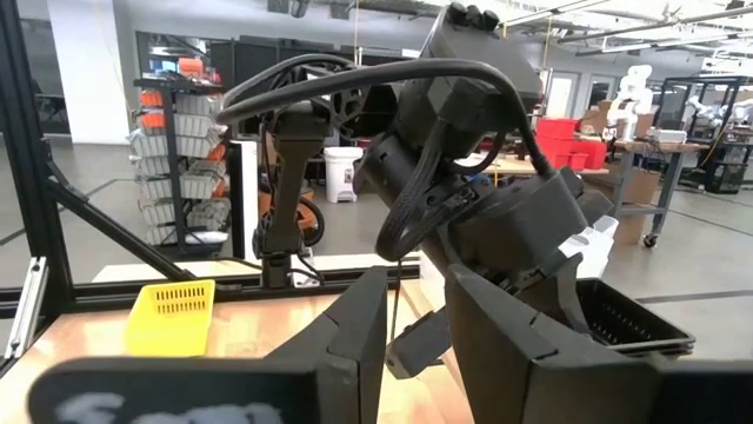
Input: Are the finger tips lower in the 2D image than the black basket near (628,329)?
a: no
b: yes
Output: a
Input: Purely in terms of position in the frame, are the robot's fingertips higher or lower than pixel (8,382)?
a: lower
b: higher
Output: b
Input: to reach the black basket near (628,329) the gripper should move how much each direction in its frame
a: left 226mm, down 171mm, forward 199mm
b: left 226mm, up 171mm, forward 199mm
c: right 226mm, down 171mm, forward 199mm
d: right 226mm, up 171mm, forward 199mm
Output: c
